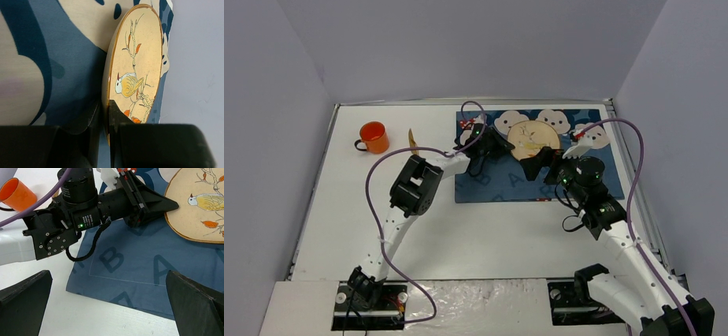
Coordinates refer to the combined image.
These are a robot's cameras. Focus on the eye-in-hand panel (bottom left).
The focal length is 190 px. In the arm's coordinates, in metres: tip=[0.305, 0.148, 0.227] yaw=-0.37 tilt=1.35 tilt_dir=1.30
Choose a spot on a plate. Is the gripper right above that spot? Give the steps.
Plate: pixel (219, 201)
Where the gripper would land: (166, 313)
Error right in the picture ~ 0.127 m
Error up in the picture ~ 0.190 m
Picture right, in the arm's axes = (cos(yaw), sin(yaw)) = (cos(-0.37), sin(-0.37)) = (0.932, -0.362)
Picture up, in the arm's axes = (-sin(yaw), cos(yaw)) = (0.362, 0.932)
Move = error right * picture right + error up * picture up = 0.127 * (0.932, -0.362) + 0.190 * (0.362, 0.932) = (0.187, 0.131) m
New position = tip + move = (0.305, 0.148) + (0.187, 0.131) = (0.492, 0.279) m
Distance to move = sqrt(0.187**2 + 0.131**2) = 0.228 m
Lined up (within 0.02 m)? 0.228 >= 0.02, so no
